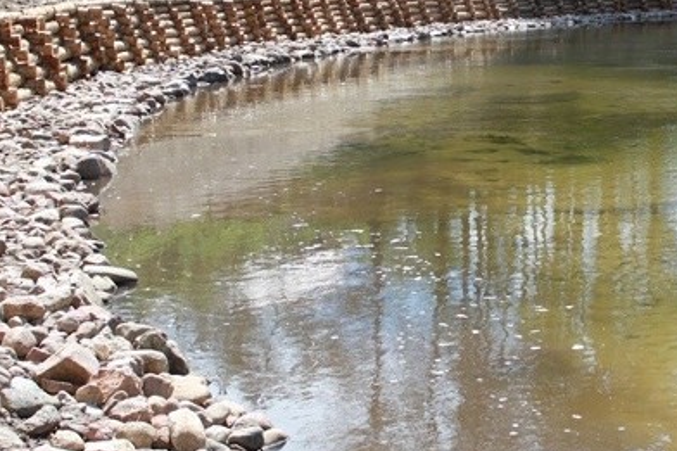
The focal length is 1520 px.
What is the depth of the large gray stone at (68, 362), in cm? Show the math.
Edges: (39, 366), (100, 366)
True span ≈ 25.3 cm
Apparent span = 100 − 39 = 61 px
Depth = focal length × true span / apparent span = 1520 × 25.3 / 61 = 630.4 cm
